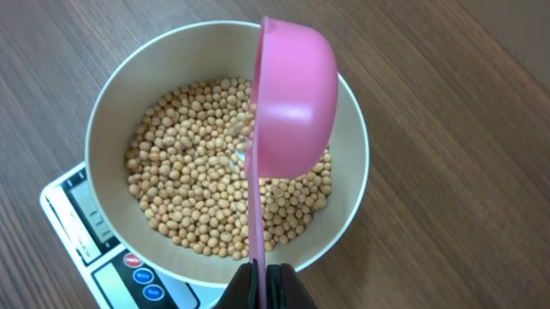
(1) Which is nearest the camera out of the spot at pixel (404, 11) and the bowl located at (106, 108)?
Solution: bowl located at (106, 108)
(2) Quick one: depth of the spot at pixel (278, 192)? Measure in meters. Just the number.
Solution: 0.238
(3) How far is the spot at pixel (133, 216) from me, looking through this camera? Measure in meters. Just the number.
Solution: 0.201
